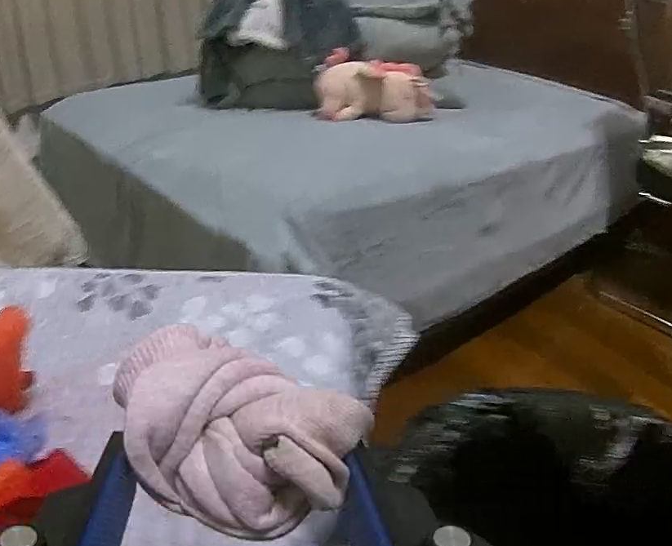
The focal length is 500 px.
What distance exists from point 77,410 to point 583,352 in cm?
120.3

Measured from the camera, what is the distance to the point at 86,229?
4.769ft

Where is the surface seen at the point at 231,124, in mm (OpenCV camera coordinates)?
(-245, -370, 1182)

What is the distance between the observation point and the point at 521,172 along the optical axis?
1069mm

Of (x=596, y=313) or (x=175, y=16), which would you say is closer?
(x=596, y=313)

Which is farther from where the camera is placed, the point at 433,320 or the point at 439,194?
the point at 433,320

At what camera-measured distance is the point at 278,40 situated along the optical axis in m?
1.315

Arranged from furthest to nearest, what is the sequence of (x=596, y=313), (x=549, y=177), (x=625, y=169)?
(x=625, y=169) → (x=596, y=313) → (x=549, y=177)

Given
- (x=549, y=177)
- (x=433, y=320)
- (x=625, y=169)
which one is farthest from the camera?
(x=625, y=169)

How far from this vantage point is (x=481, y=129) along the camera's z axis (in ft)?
3.918

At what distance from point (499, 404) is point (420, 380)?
81.4cm

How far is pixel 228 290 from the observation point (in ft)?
1.465

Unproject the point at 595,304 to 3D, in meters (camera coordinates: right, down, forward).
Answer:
(0.789, 0.074, 1.363)

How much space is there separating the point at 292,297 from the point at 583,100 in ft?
5.804

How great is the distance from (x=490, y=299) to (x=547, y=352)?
0.782 ft

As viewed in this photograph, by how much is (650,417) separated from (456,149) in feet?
2.659

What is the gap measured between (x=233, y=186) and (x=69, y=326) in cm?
43.8

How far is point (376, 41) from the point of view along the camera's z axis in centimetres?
131.3

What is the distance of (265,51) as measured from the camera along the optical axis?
4.451ft

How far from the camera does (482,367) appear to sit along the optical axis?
3.679 feet

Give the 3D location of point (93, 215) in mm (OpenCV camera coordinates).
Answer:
(-707, -182, 1355)

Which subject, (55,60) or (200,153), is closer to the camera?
(200,153)

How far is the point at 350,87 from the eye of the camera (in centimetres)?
120.2
